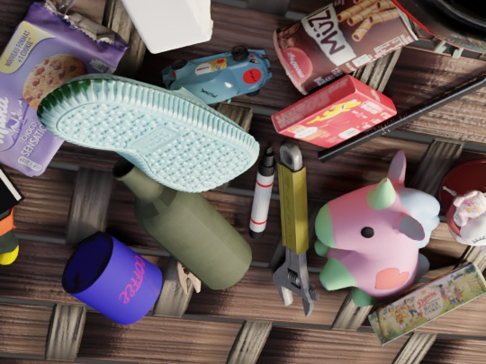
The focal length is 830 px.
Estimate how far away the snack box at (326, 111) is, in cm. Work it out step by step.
Edges: (286, 136), (377, 90)
Actual size ≈ 10.4 cm
Apparent size = sqrt((377 - 286)^2 + (136 - 90)^2) = 102 px
Distance = focal length * actual size / apparent size = 830 * 10.4 / 102 = 84.6 cm
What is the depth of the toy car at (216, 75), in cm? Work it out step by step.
Edges: (165, 87), (270, 62)
Actual size ≈ 10.8 cm
Apparent size = sqrt((270 - 165)^2 + (87 - 62)^2) = 108 px
Distance = focal length * actual size / apparent size = 830 * 10.8 / 108 = 83.0 cm
